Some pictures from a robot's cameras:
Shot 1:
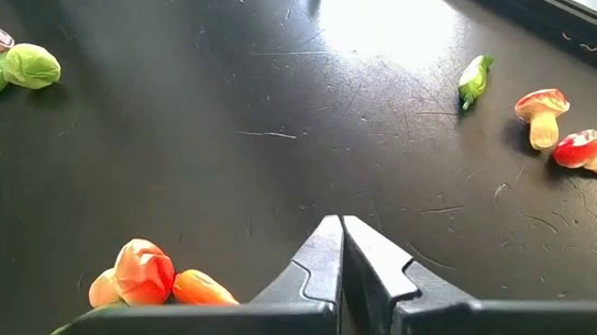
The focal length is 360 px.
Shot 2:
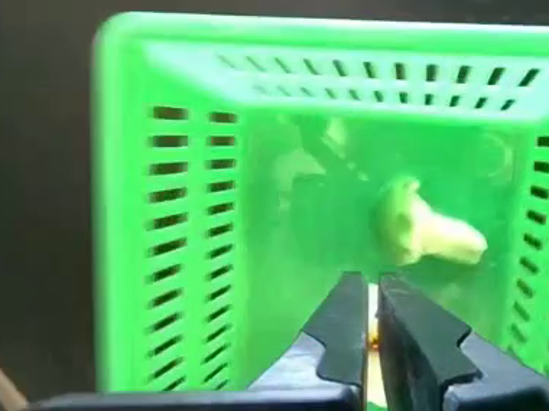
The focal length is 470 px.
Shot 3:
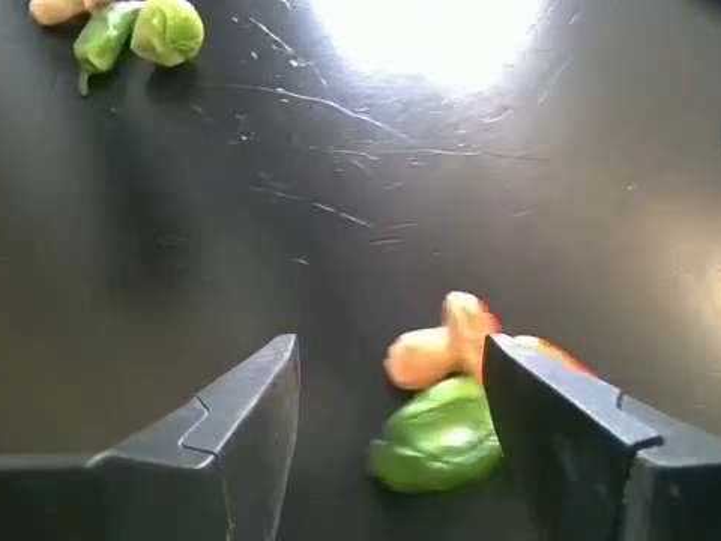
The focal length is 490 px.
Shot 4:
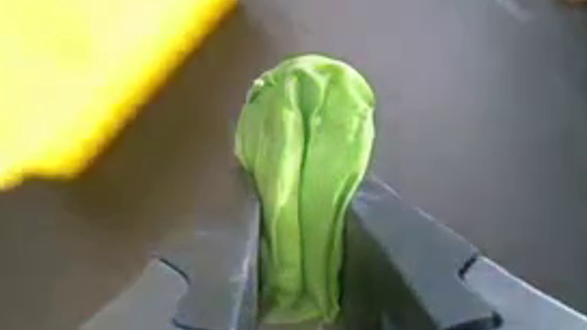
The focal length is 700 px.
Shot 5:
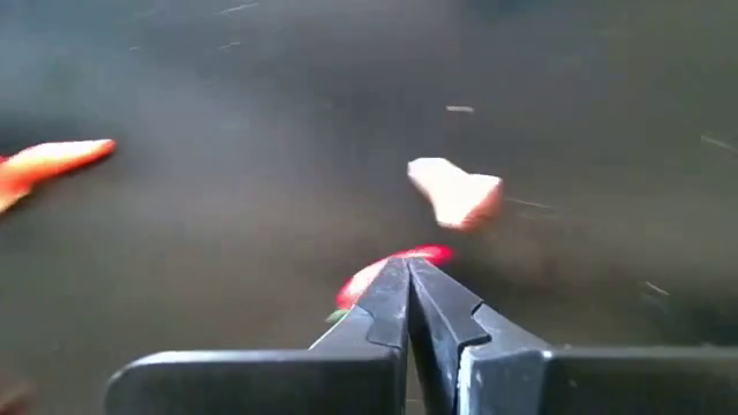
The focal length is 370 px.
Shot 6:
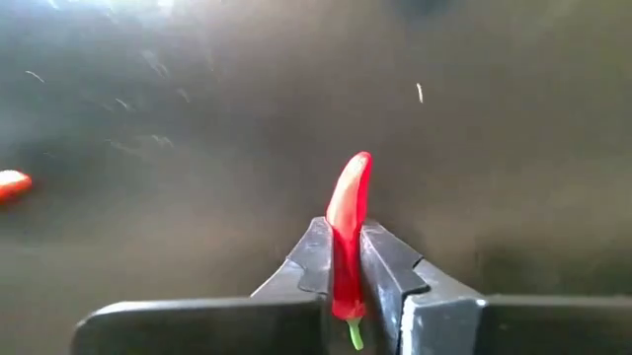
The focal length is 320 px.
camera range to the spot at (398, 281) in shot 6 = 6 centimeters
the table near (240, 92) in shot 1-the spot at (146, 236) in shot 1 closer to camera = The spot at (146, 236) in shot 1
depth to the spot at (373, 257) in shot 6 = 8 centimeters
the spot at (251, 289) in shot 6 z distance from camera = 14 centimeters
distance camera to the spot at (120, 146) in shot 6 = 15 centimeters
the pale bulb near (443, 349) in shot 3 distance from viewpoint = 14 centimeters
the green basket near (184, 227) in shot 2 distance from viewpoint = 14 centimeters
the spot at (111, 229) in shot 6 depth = 15 centimeters
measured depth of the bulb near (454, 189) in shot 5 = 17 centimeters
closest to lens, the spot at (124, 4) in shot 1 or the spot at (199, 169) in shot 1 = The spot at (199, 169) in shot 1
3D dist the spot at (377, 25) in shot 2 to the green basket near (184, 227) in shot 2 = 8 centimeters
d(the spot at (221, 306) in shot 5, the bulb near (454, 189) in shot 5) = 14 centimeters
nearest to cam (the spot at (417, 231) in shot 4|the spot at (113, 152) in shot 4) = The spot at (417, 231) in shot 4
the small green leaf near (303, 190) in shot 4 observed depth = 10 centimeters
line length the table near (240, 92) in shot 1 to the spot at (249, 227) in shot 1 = 10 centimeters
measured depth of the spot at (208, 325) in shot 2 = 15 centimeters
